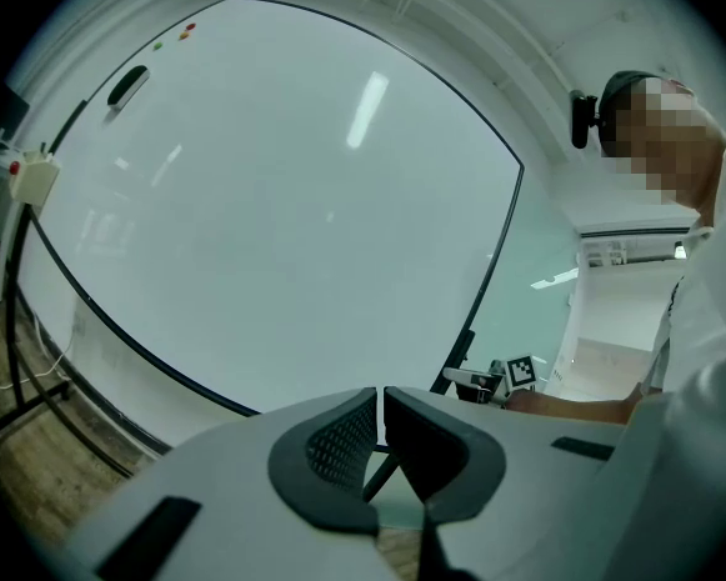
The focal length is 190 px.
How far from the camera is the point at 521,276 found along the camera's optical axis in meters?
0.694

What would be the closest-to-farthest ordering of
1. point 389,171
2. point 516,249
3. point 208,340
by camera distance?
point 208,340 < point 389,171 < point 516,249

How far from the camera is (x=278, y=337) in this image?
0.275 meters

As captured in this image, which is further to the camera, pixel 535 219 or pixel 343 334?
pixel 535 219

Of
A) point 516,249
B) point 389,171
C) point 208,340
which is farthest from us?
point 516,249

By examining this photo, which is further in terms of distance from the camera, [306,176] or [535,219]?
[535,219]

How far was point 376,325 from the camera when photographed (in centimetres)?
32.2

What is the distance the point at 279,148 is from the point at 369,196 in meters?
0.170

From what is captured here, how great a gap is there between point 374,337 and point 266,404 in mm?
217

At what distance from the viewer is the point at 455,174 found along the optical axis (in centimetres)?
35.7

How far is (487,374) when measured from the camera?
0.316 m

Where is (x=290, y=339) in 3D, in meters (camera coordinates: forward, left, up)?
(0.281, 0.114, -0.075)

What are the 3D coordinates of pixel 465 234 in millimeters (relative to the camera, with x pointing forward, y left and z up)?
(371, -221, 125)

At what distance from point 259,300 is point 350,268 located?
0.488 feet

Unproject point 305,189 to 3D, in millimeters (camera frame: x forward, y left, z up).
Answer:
(275, 91, 159)

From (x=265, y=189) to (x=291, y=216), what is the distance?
0.201 ft

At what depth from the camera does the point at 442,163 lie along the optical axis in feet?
1.133

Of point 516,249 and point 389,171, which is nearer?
point 389,171

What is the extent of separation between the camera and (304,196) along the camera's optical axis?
0.904 feet

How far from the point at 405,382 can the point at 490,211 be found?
44.8cm

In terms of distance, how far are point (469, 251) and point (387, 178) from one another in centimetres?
23.1

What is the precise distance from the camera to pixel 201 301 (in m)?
0.238

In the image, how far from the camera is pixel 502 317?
67.2 centimetres
